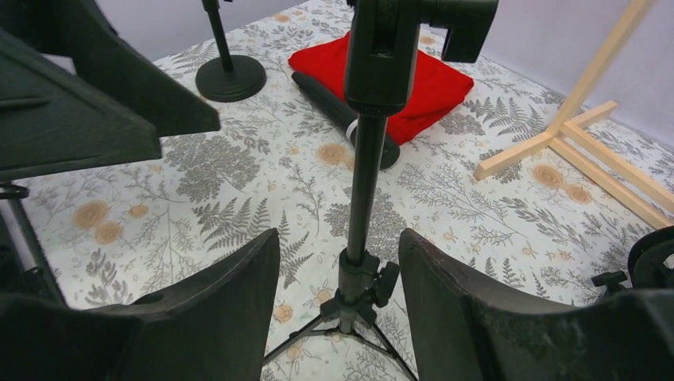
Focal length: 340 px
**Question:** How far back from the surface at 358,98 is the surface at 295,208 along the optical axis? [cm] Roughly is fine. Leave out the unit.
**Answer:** 31

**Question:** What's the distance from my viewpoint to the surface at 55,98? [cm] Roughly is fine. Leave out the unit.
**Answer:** 11

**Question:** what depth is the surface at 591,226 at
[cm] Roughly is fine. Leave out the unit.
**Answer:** 40

